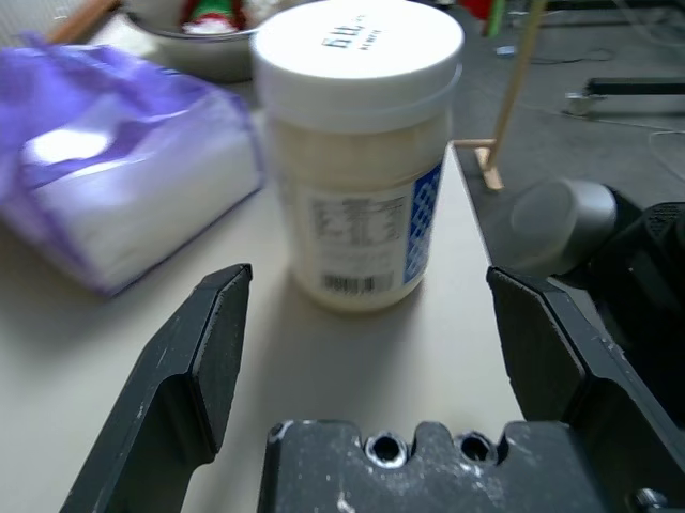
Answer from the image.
**Compute the depth of the point at (65, 244) in camera coordinates.**
about 160 millimeters

**Tell me how far into the scene the point at (165, 99) sits, measured from the camera.**
about 196 millimeters

**Quick one: the point at (659, 230) or the point at (549, 197), which is farther out from the camera?**
the point at (549, 197)

**Tell me how far into the scene the point at (151, 88) sits, measured from the camera.**
about 202 millimeters

**For this image, is the camera closer to the point at (428, 337) or not, when compared with the point at (394, 137)?**
no

